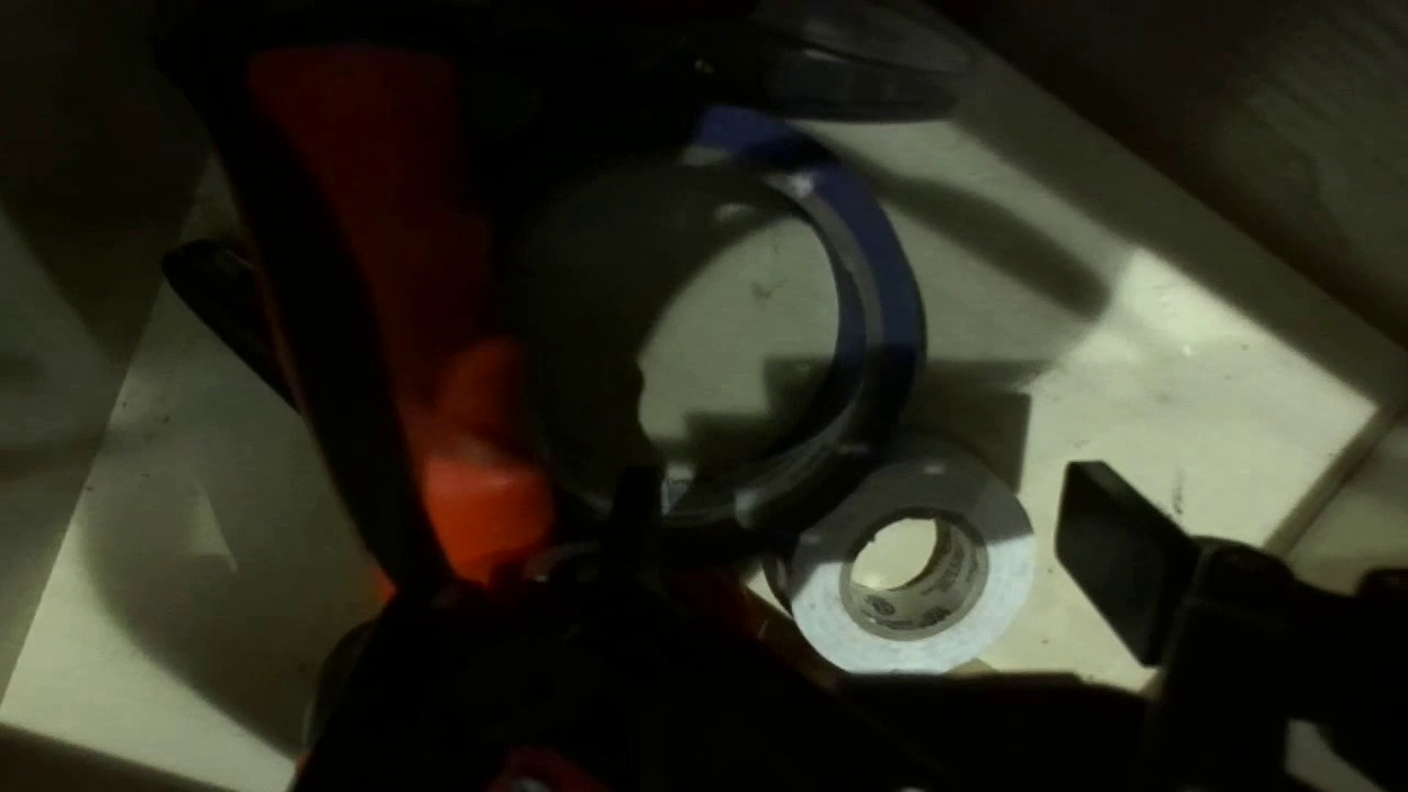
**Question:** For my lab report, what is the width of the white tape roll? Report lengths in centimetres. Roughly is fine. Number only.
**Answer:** 6

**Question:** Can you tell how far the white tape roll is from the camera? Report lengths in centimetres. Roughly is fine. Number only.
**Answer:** 19

